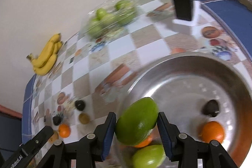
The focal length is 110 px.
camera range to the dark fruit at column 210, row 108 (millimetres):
137
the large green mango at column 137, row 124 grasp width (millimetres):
35
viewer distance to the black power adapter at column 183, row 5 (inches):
6
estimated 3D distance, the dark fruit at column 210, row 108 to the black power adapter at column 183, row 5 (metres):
0.18
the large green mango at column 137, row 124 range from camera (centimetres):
10
